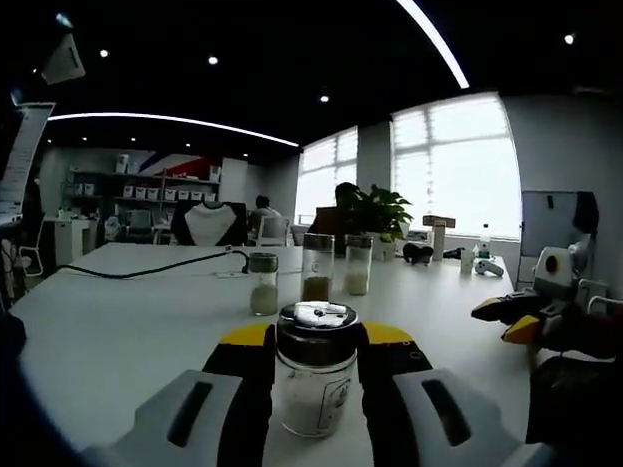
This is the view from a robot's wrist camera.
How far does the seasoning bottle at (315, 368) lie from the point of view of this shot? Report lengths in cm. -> It's 9.1 cm away.
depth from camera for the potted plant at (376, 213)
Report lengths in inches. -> Looks like 37.4 in.
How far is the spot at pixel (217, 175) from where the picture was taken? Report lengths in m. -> About 4.648 m from the camera.
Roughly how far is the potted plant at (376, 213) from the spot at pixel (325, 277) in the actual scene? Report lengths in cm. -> Roughly 68.5 cm in a straight line.
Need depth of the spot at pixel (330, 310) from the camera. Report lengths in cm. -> Somewhere near 11.5 cm.
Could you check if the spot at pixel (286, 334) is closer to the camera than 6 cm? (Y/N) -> N
